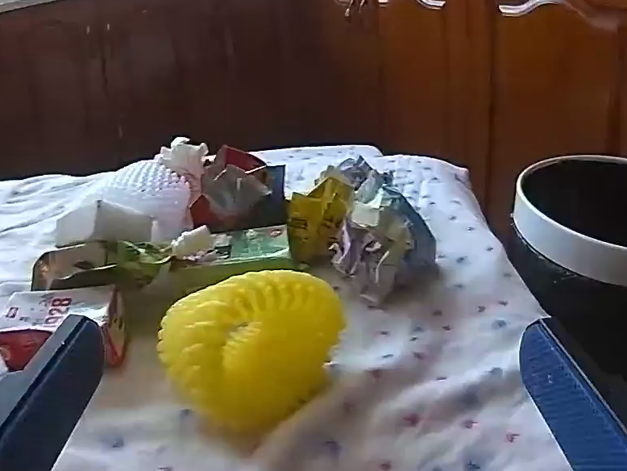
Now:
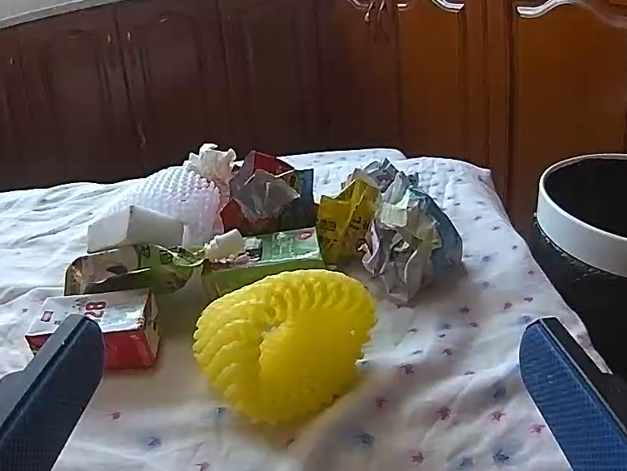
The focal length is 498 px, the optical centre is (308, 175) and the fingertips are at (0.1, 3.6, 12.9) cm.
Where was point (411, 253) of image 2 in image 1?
[383, 254]
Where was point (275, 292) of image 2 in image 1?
[239, 293]
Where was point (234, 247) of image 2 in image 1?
[202, 244]
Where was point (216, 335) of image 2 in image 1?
[179, 336]
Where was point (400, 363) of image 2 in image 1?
[370, 367]
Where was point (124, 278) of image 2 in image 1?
[90, 274]
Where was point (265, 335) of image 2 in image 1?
[230, 336]
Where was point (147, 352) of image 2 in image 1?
[111, 351]
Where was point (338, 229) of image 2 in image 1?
[310, 227]
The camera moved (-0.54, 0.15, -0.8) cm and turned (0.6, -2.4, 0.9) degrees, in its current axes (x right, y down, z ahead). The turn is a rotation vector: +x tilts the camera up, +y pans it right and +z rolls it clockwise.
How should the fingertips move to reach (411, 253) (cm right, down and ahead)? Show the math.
Same point in image 1: (383, 254)
Lens distortion: small
With the camera's turn undone = (383, 254) rotated by (-0.6, 2.4, -0.9) degrees = (406, 259)
Shift in y = 259 − 253 = 6 px, too small to triangulate
Depth by eye ≈ 32.8 cm
Right of the camera ≈ 7.0 cm
Down from the camera ≈ 5.3 cm
Offset = (right, down, depth) − fingertips = (7.0, 5.3, 32.8) − (0.1, 3.6, 12.9) = (6.9, 1.7, 19.9) cm
Is that point where the fingertips would close? no
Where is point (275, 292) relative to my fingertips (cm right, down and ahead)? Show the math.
Same point in image 1: (239, 293)
Lens distortion: small
With the camera's turn undone = (239, 293) rotated by (-0.6, 2.4, -0.9) degrees = (262, 299)
Shift in x = 262 − 275 = -13 px
Pixels from centre = 262 − 308 = -46 px
Depth = (focal length × move right − pixels from centre × move ahead) / shift = (498 × (-0.54) − (-46) × (-0.8)) / (-13) = (-268.92 − 36.8) / (-13) = -305.72 / (-13) = 23.5 cm
Right of the camera = (x − centre x) × depth / focal length = (275 − 308) × 23.5 / 498 = -1.6 cm
Down from the camera = (y − centre y) × depth / focal length = (292 − 175) × 23.5 / 498 = 5.5 cm
Offset = (right, down, depth) − fingertips = (-1.6, 5.5, 23.5) − (0.1, 3.6, 12.9) = (-1.7, 1.9, 10.6) cm
Is that point where the fingertips would close? no
